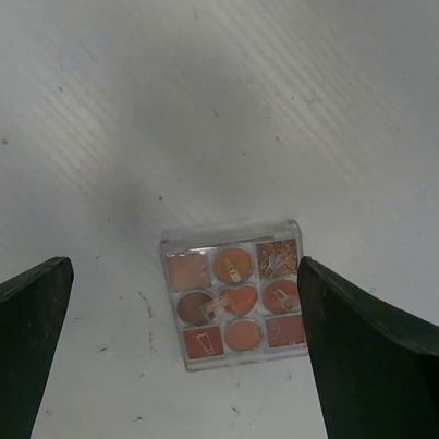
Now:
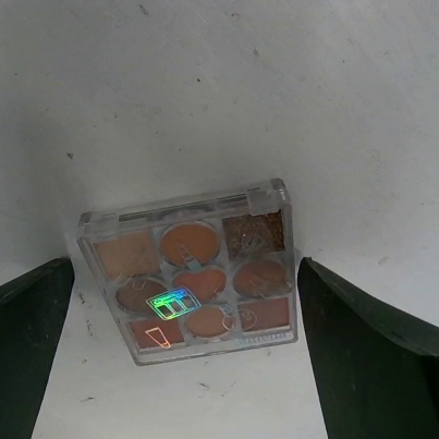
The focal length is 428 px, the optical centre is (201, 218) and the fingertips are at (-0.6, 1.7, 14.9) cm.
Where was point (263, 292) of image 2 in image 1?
[284, 308]
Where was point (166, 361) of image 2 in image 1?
[209, 368]
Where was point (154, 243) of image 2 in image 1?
[209, 262]
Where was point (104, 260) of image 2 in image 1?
[172, 276]
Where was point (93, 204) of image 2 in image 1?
[169, 233]
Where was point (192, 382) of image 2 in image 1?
[227, 407]
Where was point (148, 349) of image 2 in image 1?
[195, 359]
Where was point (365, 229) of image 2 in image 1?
[356, 262]
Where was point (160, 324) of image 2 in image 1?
[207, 330]
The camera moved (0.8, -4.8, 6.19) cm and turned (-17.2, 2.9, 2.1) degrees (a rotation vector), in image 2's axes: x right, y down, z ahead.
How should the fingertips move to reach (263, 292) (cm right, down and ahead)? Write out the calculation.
In image 1: (284, 308)
Lens distortion: small
Without the rotation = (284, 308) rotated by (17.2, -2.9, -2.1) degrees = (261, 175)
Disparity in y = 175 − 292 = -117 px
Pixels from centre = 175 − 218 = -43 px
Depth = (focal length × move down − pixels from centre × move ahead) ÷ disparity = (428 × (-4.8) − (-43) × 6.19) ÷ (-117) = (-2054.4 − (-266.17)) ÷ (-117) = -1788.23 ÷ (-117) = 15.3 cm
Right of the camera = (x − centre x) × depth ÷ focal length = (263 − 201) × 15.3 ÷ 428 = 2.2 cm
Down from the camera = (y − centre y) × depth ÷ focal length = (292 − 218) × 15.3 ÷ 428 = 2.6 cm
From the fingertips = (right, down, depth) − fingertips = (2.2, 2.6, 15.3) − (-0.6, 1.7, 14.9) = (2.8, 0.9, 0.4) cm
Would closing now pinch that exact spot? maybe
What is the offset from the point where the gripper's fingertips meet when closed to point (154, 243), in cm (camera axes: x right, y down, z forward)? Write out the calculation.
In image 1: (209, 262)
Lens distortion: small
Without the rotation = (209, 262) rotated by (17.2, -2.9, -2.1) degrees = (186, 132)
Disparity in y = 132 − 243 = -111 px
Pixels from centre = 132 − 218 = -86 px
Depth = (focal length × move down − pixels from centre × move ahead) ÷ disparity = (428 × (-4.8) − (-86) × 6.19) ÷ (-111) = (-2054.4 − (-532.34)) ÷ (-111) = -1522.06 ÷ (-111) = 13.7 cm
Right of the camera = (x − centre x) × depth ÷ focal length = (154 − 201) × 13.7 ÷ 428 = -1.5 cm
Down from the camera = (y − centre y) × depth ÷ focal length = (243 − 218) × 13.7 ÷ 428 = 0.8 cm
From the fingertips = (right, down, depth) − fingertips = (-1.5, 0.8, 13.7) − (-0.6, 1.7, 14.9) = (-0.9, -0.9, -1.2) cm
Would closing now pinch that exact spot? maybe
